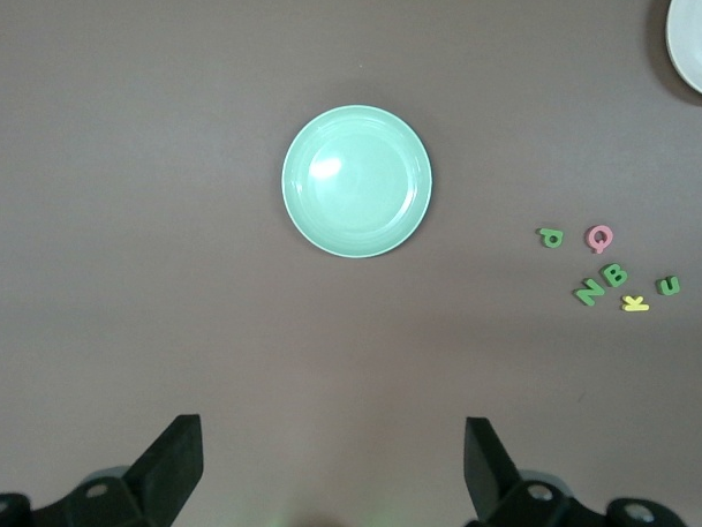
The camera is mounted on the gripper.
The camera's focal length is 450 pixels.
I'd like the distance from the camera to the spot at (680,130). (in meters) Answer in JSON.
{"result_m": 0.591}

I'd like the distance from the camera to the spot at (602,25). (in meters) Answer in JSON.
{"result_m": 0.578}

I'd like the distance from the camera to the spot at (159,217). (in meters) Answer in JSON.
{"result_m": 0.641}

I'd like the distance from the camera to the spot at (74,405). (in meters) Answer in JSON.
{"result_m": 0.688}

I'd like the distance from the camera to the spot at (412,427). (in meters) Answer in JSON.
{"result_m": 0.667}

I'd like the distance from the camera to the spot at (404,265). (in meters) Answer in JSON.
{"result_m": 0.634}

